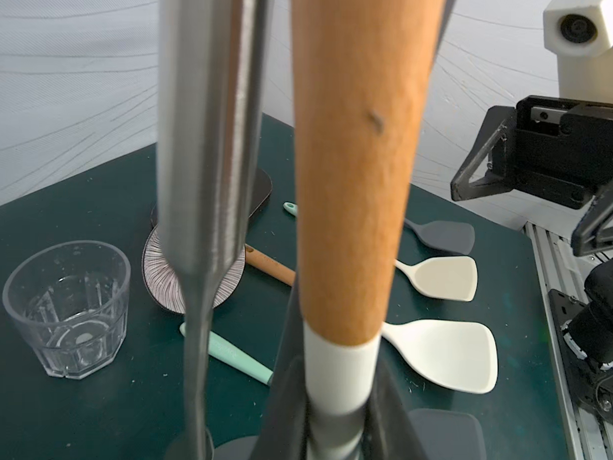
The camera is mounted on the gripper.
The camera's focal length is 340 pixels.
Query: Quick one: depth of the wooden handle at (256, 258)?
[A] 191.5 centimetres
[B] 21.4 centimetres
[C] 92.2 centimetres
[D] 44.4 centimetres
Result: [D]
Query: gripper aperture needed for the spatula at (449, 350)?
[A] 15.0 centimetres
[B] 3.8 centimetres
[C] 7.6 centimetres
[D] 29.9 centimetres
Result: [C]
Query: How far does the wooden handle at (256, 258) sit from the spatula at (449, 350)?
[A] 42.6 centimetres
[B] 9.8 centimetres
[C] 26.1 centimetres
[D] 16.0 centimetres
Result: [C]
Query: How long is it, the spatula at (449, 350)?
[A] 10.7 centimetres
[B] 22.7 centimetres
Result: [A]
